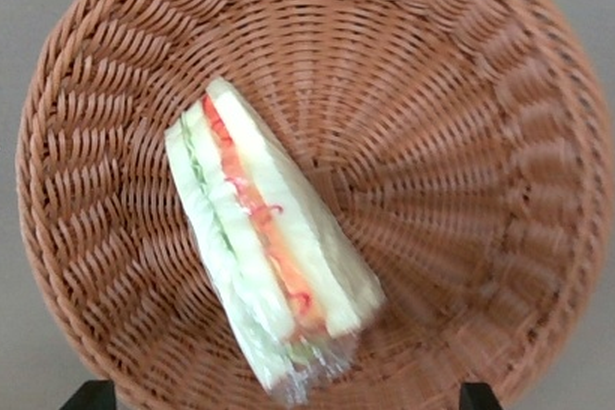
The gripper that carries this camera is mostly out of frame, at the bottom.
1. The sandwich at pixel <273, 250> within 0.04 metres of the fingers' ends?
nope
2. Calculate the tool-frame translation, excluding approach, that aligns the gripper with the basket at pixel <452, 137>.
right: 0.077 metres, then up: 0.062 metres
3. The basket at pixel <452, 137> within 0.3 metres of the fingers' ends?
yep
